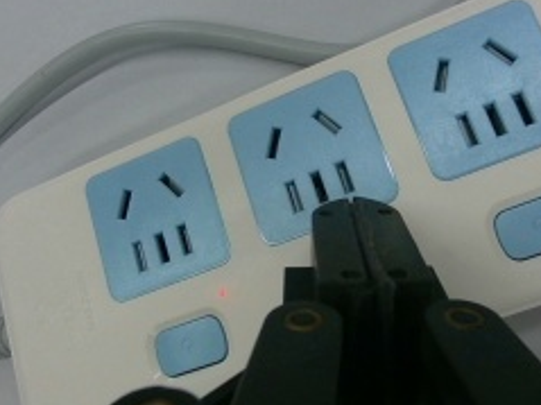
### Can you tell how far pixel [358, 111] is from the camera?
115 mm

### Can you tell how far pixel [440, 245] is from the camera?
106 mm

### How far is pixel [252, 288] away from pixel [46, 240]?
60 mm

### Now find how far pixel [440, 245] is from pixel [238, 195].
49 mm

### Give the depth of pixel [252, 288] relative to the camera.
117 mm

